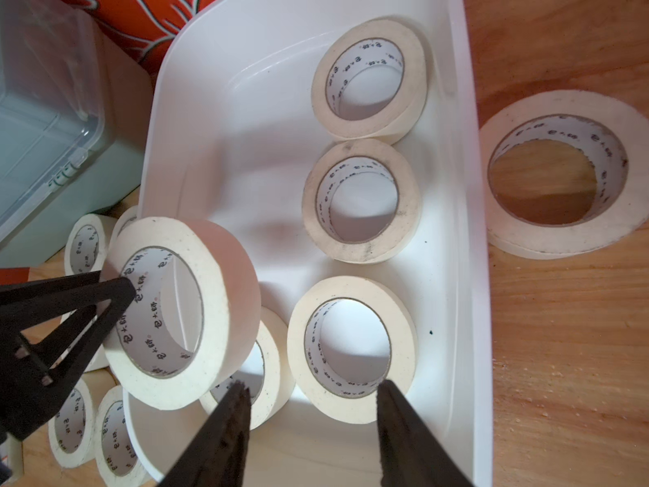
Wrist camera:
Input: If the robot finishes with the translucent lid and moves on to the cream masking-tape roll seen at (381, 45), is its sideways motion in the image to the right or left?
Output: right
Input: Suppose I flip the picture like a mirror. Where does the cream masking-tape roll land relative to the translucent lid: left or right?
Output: left
